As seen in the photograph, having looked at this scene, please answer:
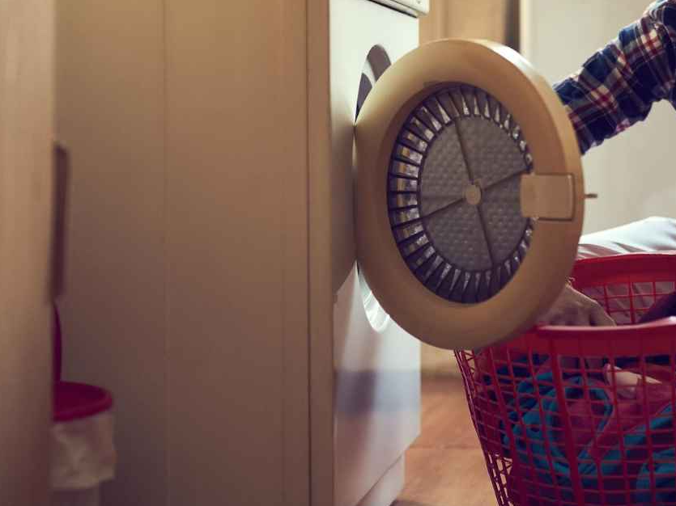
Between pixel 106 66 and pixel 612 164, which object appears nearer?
pixel 106 66

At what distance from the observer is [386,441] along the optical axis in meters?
1.64

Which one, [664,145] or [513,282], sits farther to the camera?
[664,145]

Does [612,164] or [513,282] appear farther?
[612,164]

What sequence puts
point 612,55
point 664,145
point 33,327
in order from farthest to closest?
point 664,145 → point 612,55 → point 33,327

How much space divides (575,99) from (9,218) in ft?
3.38

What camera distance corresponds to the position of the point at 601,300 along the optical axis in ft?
5.32

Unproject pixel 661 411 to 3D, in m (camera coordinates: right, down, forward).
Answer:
(0.33, 0.16, 1.29)

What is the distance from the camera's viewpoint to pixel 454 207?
4.56 ft

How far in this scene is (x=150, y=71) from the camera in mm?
1375

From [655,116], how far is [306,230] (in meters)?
1.41

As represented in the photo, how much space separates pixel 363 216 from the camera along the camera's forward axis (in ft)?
4.66

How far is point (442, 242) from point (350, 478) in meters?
0.29

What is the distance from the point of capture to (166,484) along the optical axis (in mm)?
1406

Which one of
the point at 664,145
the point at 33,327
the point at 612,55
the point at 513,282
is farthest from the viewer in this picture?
the point at 664,145

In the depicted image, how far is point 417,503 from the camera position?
1820mm

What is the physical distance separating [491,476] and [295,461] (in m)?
0.24

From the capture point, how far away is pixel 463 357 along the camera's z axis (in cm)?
145

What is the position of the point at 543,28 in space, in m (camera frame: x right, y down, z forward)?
(0.43, -0.47, 2.62)

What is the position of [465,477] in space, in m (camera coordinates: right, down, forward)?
(0.20, 0.35, 1.95)

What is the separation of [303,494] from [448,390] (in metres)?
1.35

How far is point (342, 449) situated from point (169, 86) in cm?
45

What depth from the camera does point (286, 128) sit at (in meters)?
1.34
